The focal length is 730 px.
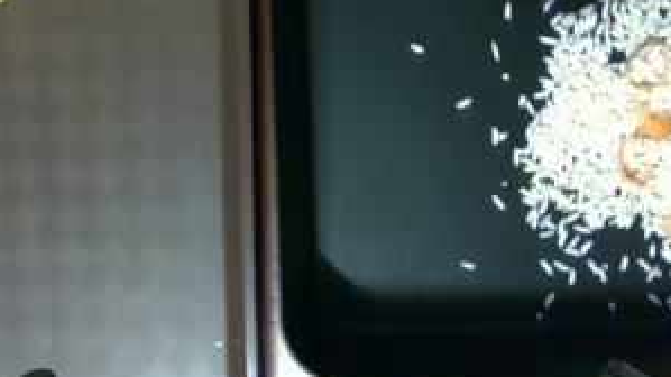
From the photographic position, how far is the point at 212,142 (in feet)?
0.954

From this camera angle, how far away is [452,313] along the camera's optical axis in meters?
0.293

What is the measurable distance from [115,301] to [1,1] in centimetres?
13.2

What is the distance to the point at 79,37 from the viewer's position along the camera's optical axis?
0.950 ft

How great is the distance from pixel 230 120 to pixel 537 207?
12.5 cm

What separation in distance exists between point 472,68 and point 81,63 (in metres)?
0.156

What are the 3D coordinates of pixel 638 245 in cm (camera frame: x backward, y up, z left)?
(-28.5, -2.2, -11.7)

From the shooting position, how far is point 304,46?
284mm

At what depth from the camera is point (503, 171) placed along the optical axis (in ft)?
0.934

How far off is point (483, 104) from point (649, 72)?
62 mm

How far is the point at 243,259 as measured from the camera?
0.970 feet

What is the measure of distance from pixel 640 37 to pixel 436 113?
81 mm

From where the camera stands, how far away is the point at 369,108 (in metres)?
0.286

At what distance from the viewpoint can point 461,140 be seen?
28.4cm

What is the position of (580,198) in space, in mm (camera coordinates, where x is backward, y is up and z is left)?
(-283, -4, -94)

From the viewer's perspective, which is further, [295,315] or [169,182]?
[169,182]

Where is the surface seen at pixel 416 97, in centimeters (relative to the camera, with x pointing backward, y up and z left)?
(-28.4, 3.5, -3.1)

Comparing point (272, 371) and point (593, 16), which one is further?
point (272, 371)

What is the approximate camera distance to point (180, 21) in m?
0.286

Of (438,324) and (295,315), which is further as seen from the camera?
(438,324)
